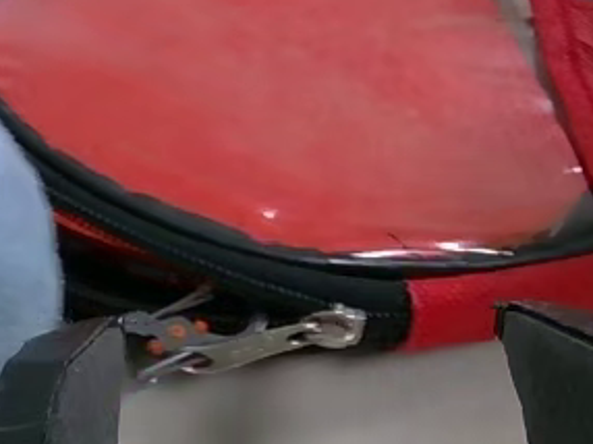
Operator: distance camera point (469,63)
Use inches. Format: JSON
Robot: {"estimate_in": 8.1}
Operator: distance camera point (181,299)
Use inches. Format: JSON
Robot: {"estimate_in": 6.0}
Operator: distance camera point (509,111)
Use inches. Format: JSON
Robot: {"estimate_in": 7.8}
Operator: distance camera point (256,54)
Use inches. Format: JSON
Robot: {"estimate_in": 7.6}
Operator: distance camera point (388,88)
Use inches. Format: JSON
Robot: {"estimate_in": 7.7}
